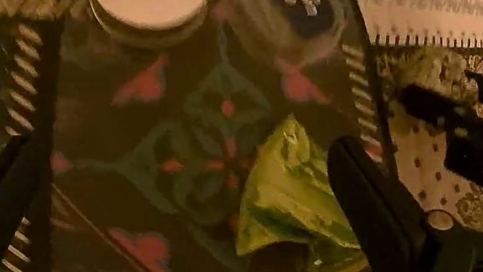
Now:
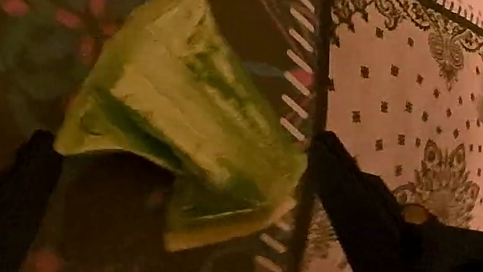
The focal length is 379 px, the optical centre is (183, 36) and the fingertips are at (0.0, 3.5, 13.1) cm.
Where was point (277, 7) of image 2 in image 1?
[345, 106]
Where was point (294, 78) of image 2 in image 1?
[370, 153]
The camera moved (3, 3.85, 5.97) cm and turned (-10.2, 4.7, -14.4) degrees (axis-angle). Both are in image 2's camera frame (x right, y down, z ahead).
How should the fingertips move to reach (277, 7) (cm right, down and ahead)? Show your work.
In image 1: (345, 106)
Lens distortion: too large to triangulate
Estimated depth ~ 16.8 cm
Right of the camera = (x - centre x) * depth / focal length = (277 - 183) * 16.8 / 379 = 4.2 cm
Down from the camera = (y - centre y) * depth / focal length = (7 - 36) * 16.8 / 379 = -1.3 cm
Offset = (right, down, depth) - fingertips = (4.2, -1.3, 16.8) - (0.0, 3.5, 13.1) = (4.2, -4.8, 3.7) cm
Between the fingers? no
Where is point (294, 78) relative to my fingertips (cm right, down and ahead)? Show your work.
In image 1: (370, 153)
Lens distortion: too large to triangulate
Estimated depth ~ 16.1 cm
Right of the camera ~ 4.9 cm
Down from the camera ~ 1.8 cm
Offset = (right, down, depth) - fingertips = (4.9, 1.8, 16.1) - (0.0, 3.5, 13.1) = (4.9, -1.7, 3.0) cm
Between the fingers? no
